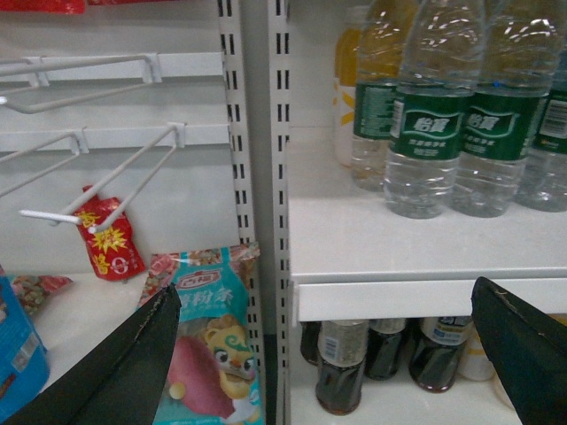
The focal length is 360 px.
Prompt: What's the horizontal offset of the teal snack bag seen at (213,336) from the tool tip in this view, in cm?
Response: 11.3 cm left

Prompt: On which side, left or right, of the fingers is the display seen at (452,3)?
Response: This image doesn't seem to have a display in it.

